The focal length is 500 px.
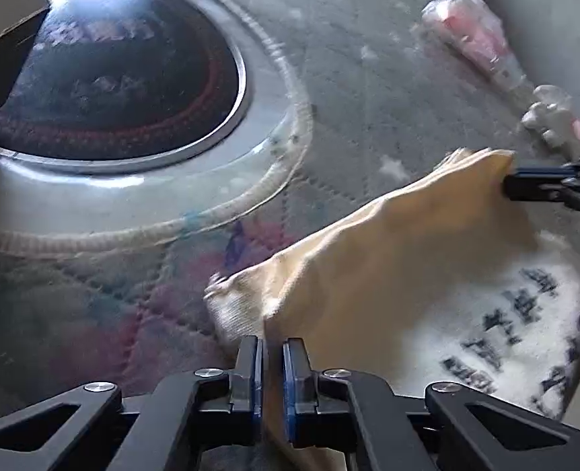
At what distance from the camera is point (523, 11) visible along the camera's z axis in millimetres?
1811

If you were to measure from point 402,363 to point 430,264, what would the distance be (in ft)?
0.200

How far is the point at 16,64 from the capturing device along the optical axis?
17.8 centimetres

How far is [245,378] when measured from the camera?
0.110 metres

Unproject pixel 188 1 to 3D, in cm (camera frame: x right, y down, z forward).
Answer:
(-7.8, -18.2, 35.7)

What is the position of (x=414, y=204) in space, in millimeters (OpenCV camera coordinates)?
(62, -15, 244)

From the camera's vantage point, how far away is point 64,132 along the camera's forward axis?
22.5 centimetres

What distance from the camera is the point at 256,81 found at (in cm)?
32.3

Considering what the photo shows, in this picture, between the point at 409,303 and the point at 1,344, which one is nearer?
the point at 1,344

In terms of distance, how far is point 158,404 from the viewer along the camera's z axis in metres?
0.088

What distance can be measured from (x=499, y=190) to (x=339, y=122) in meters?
0.117

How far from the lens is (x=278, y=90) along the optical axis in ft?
1.073

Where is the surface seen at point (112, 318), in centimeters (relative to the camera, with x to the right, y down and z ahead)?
(-6.6, 3.1, 17.8)

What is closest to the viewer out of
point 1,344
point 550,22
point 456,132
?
point 1,344

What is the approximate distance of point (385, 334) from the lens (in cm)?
20.9

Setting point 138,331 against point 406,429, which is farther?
point 138,331

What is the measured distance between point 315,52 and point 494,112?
222 mm

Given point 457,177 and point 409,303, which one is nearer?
point 409,303

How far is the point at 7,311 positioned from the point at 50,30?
0.633 feet

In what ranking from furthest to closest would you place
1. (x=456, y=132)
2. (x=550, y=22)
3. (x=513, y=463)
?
(x=550, y=22) > (x=456, y=132) > (x=513, y=463)

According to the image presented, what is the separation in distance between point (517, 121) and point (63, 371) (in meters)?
0.515

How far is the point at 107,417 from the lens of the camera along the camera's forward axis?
0.084 metres

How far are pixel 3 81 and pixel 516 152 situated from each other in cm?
43.8
